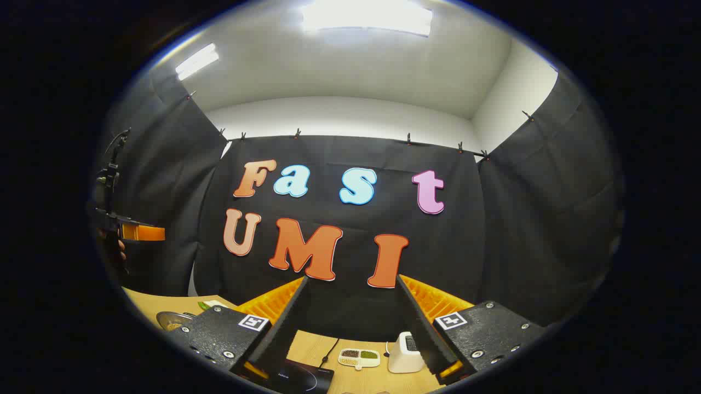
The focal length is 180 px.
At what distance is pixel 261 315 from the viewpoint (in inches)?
2.94

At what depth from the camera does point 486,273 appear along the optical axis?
0.608 metres

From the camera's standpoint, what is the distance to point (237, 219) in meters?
0.822

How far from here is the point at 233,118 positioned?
1532mm

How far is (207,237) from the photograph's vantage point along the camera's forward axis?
0.792m

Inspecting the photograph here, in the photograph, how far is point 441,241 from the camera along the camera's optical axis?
2.253ft

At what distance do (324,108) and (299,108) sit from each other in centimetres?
26.3

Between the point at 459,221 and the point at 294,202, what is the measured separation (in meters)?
0.758

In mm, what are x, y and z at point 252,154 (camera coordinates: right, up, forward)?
(-573, 409, 918)

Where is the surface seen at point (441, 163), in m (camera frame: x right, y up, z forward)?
(0.468, 0.285, 0.786)

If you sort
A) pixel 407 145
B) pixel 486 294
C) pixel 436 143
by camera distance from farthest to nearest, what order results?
pixel 436 143 > pixel 407 145 > pixel 486 294

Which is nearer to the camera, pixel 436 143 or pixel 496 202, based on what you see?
pixel 496 202

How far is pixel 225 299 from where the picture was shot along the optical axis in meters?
0.728

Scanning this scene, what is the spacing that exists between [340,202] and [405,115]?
138.6 cm

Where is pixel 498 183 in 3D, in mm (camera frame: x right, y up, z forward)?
(752, 176, 657)

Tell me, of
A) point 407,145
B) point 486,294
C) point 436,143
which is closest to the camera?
point 486,294

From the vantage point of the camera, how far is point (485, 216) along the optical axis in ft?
2.289

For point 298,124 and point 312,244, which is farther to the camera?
point 298,124

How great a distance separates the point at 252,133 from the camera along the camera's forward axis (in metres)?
1.443

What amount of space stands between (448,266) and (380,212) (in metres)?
0.404

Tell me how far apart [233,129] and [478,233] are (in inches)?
91.54

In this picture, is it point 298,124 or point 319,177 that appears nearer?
point 319,177

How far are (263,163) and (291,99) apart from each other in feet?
4.376
